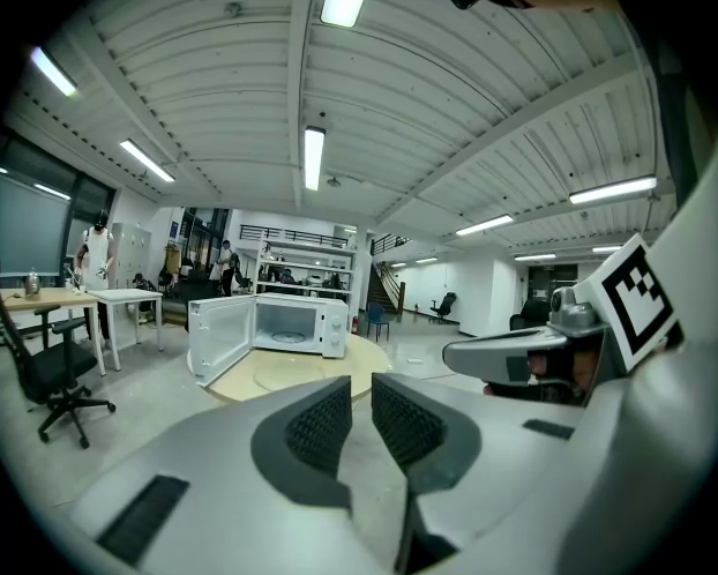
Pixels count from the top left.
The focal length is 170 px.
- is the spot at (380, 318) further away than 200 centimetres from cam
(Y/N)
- Y
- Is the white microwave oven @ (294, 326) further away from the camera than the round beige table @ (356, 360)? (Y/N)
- Y
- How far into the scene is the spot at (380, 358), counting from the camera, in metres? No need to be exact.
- I'd say 0.85 metres.
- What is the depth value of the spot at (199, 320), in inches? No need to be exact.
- Its depth is about 15 inches.
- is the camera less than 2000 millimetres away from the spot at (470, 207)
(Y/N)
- N
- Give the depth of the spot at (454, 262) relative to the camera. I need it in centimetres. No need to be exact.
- Its depth is about 535 centimetres.
